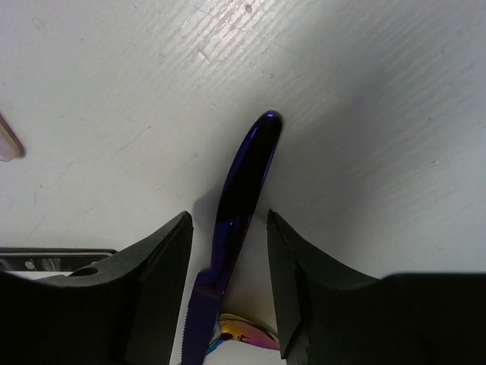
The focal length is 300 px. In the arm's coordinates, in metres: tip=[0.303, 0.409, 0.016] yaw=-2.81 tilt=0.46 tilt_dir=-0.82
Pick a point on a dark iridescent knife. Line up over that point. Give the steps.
Dark iridescent knife: at (250, 165)
Where the gripper would land: (230, 220)
Gap right in the picture: about 0.009 m
Gap up in the picture: about 0.031 m
Picture right, in the arm's axes = (cos(yaw), sin(yaw)) = (cos(-2.81), sin(-2.81)) = (-0.946, -0.326)
Picture up, in the arm's axes = (-sin(yaw), cos(yaw)) = (0.326, -0.946)
Move = gap right * picture right + gap up * picture up = 0.009 * (-0.946, -0.326) + 0.031 * (0.326, -0.946) = (0.002, -0.032) m
Target = tip + move = (0.303, 0.409) + (0.002, -0.032) = (0.305, 0.377) m
Distance to move = sqrt(0.002^2 + (-0.032)^2) = 0.032 m
Lined up already (within 0.02 m)? 0.032 >= 0.02, so no
